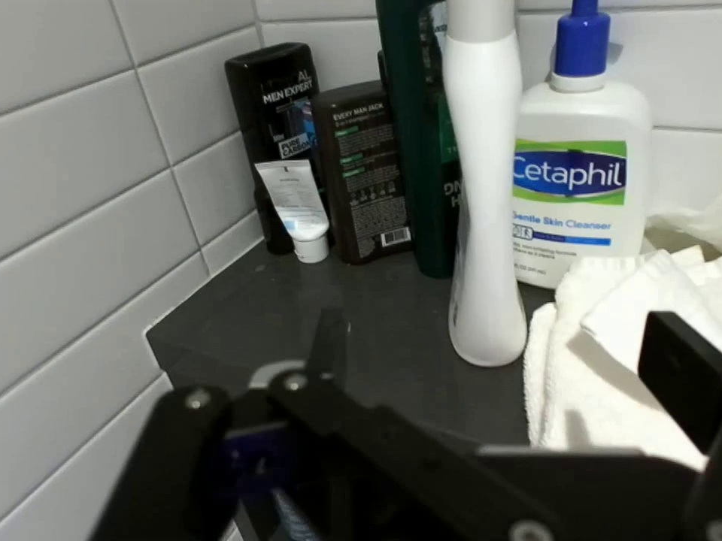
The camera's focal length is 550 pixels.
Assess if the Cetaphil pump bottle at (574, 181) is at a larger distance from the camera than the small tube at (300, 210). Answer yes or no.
no
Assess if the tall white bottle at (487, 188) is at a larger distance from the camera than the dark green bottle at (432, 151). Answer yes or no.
no
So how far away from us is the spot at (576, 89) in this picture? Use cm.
approximately 32.5 cm
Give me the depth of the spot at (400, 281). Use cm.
approximately 43.6 cm
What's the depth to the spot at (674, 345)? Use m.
approximately 0.138 m
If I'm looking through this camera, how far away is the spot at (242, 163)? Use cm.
approximately 48.4 cm
